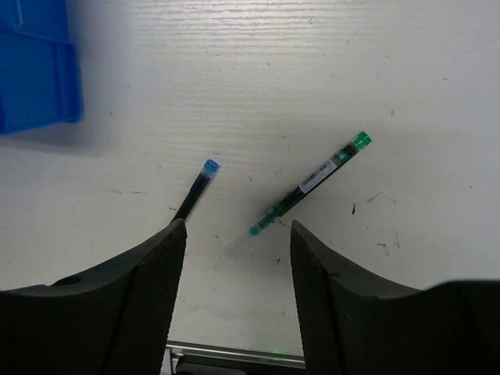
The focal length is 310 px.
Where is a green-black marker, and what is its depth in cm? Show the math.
Pixel: (238, 246)
Opposite edges: (229, 254), (367, 136)
Size in the image = sqrt((367 - 229)^2 + (254 - 136)^2) = 182 px
Real size ≈ 14.2 cm
Distance = focal length * real size / size in the image = 310 * 14.2 / 182 = 24.2 cm
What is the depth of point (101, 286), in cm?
7.1
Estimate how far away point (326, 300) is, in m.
0.074
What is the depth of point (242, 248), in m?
0.255
